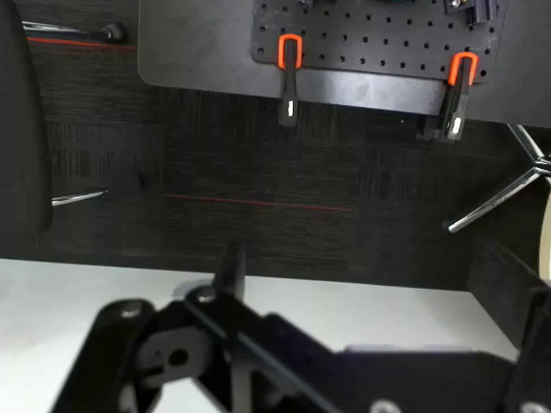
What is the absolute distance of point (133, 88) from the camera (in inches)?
49.26

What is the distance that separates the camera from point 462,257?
53.56 inches

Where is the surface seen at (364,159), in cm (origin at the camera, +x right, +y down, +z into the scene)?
(27.5, -14.5, 130.5)

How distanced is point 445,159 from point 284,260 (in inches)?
23.46

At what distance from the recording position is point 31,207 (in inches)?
29.10

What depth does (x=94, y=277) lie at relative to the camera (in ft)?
4.10

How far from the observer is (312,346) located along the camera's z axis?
0.09 meters

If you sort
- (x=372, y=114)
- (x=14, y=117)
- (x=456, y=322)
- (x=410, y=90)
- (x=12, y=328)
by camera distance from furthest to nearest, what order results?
(x=372, y=114) → (x=456, y=322) → (x=12, y=328) → (x=14, y=117) → (x=410, y=90)

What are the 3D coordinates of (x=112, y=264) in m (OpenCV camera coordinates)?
(-0.535, 0.191, 1.384)

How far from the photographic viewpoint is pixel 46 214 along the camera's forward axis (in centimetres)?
76.3

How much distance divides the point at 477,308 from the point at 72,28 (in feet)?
4.56

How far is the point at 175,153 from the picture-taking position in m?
1.30

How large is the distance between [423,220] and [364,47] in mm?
930

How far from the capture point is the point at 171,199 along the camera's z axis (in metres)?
1.33

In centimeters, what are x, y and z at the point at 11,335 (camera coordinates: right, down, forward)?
(-57.3, 28.2, 91.8)

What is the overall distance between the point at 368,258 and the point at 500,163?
1.643 feet

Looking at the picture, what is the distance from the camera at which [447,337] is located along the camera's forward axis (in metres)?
1.06

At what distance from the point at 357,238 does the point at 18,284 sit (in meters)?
1.00

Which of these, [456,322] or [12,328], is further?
[456,322]

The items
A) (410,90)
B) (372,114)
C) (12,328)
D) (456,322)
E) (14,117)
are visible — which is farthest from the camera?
(372,114)

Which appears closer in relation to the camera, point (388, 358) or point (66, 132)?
point (388, 358)

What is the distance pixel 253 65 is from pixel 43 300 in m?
0.90

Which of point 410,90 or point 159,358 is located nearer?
point 159,358
